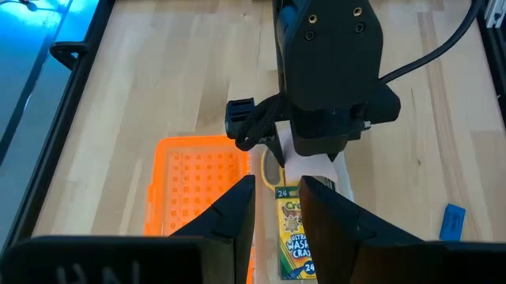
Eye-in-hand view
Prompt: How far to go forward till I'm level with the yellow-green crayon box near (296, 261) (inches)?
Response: ~6 in

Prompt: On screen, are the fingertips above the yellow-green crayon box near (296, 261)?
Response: Yes

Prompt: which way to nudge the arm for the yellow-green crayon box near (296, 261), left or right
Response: Right

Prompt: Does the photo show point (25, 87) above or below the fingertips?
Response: Above

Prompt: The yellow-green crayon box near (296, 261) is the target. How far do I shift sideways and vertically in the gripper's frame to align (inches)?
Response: Right: 2 in, then down: 7 in

